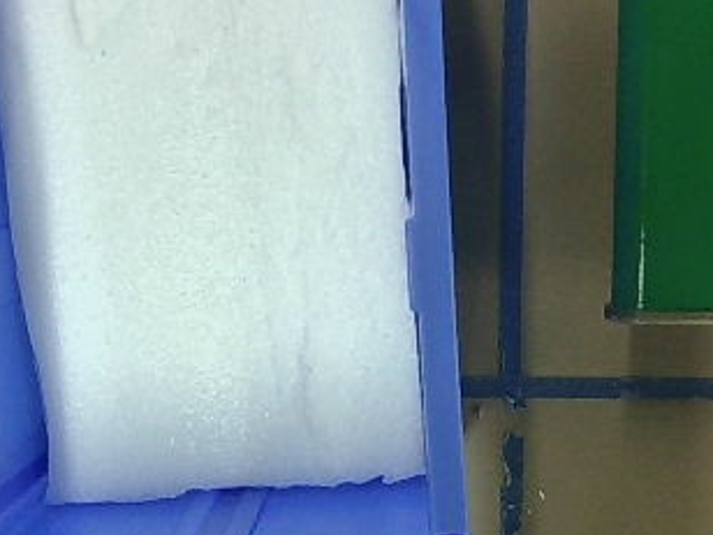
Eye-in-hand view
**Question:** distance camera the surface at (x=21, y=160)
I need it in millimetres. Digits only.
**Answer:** 448

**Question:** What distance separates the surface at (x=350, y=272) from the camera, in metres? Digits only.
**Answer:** 0.449

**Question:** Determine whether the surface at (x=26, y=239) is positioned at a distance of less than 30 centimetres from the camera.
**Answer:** no

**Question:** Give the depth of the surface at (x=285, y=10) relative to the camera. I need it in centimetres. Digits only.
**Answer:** 43.8

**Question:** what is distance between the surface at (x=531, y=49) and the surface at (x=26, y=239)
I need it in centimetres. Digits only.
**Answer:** 23.0

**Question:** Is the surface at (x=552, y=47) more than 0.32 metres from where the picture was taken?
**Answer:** yes

